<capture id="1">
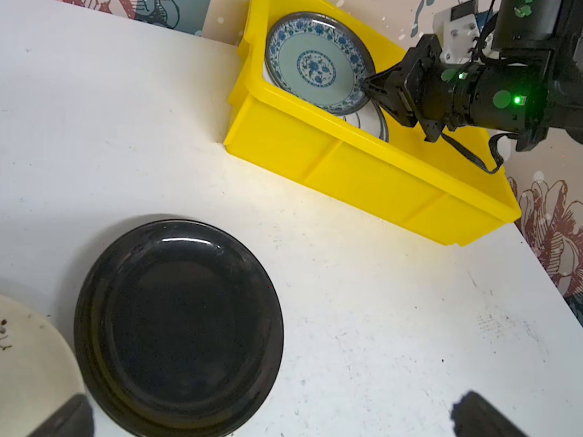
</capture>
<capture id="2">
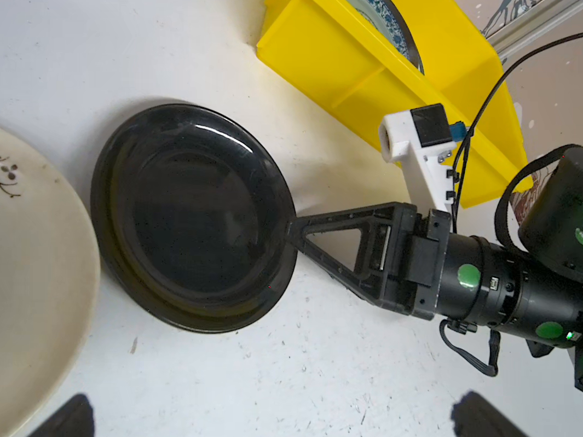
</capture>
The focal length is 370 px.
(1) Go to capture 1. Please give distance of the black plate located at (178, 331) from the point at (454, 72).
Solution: It comes to 13.5 inches.
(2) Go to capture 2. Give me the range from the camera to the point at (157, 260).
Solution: Looks like 8.8 inches.
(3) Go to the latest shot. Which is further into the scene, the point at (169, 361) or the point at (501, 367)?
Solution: The point at (501, 367) is deeper.
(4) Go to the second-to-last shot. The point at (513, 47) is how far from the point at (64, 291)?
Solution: About 15.8 inches apart.
